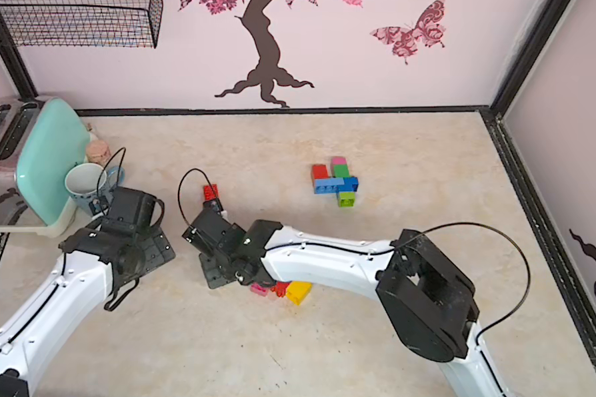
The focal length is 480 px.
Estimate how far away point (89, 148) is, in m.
1.027
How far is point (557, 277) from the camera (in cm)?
96.4
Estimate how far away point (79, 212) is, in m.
1.029
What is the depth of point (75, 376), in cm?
83.7
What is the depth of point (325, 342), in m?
0.871
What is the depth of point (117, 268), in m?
0.605
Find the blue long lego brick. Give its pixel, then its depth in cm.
(336, 184), 105.6 cm
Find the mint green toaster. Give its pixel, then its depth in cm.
(11, 162), 89.7 cm
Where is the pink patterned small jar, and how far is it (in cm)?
(98, 152), 101.1 cm
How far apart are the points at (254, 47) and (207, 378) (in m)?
0.717
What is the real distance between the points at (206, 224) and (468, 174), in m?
0.695
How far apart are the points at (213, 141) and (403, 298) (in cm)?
73.6
